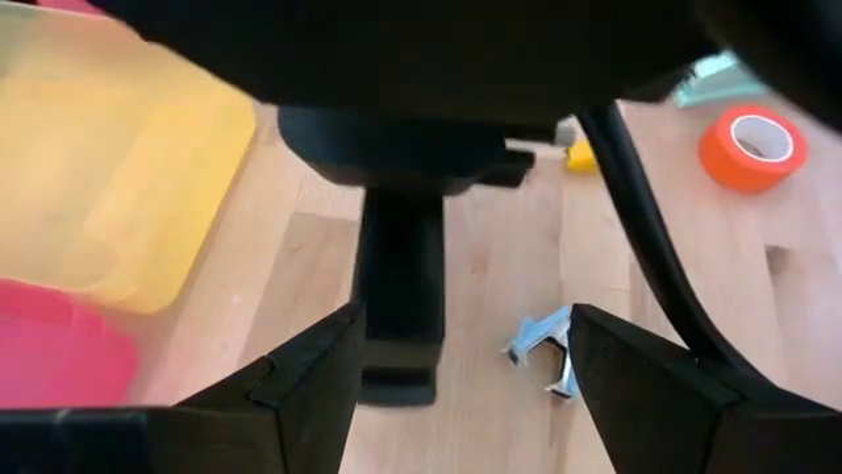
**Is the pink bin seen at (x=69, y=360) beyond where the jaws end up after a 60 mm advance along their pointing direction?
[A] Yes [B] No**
A

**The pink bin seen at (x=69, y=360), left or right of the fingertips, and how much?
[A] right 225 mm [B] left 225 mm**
B

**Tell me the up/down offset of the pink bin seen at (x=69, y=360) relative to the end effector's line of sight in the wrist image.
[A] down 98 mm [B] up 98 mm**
A

